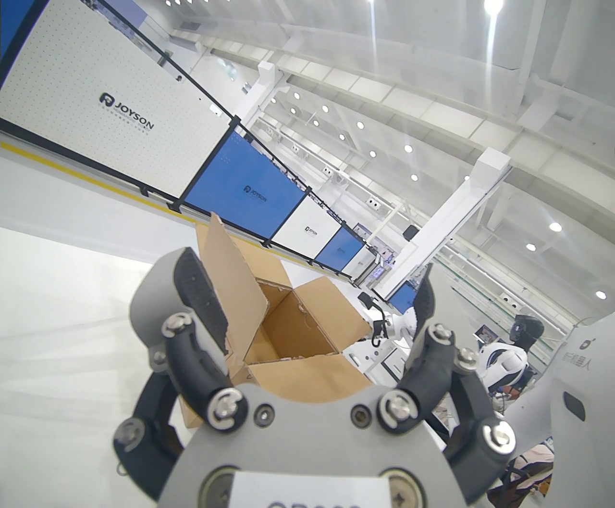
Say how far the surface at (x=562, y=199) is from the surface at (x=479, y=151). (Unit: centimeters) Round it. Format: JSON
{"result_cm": 289}

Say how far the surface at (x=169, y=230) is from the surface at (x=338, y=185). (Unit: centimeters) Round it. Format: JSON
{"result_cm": 751}

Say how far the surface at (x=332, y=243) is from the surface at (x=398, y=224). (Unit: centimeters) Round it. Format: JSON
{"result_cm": 496}

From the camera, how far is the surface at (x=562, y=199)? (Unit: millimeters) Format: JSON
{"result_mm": 6368}

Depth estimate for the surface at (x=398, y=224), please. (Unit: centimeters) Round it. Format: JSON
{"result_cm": 898}

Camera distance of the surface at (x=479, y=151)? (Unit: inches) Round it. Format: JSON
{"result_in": 293}

